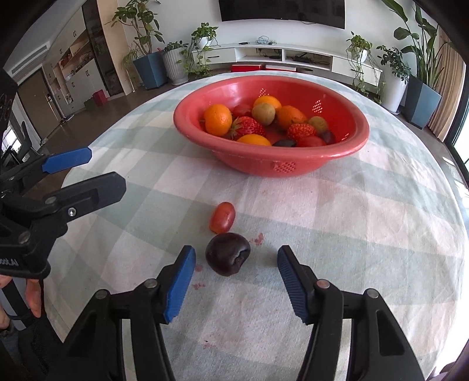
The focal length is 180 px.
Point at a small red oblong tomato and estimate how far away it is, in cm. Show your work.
Position in the image: (222, 220)
Edge pixels: (215, 233), (230, 203)
Apparent size = √((230 − 215)² + (233 − 203)²) = 34 px
Actual size ≈ 2.7 cm
Depth = focal length × actual size ÷ apparent size = 180 × 2.7 ÷ 34 = 14.3 cm
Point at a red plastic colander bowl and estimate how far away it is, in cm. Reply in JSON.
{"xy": [347, 122], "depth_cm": 14.5}
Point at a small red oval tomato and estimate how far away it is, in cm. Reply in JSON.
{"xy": [310, 140], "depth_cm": 14.4}
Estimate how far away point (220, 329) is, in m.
0.099
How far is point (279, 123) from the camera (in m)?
0.192
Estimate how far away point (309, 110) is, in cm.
20.3
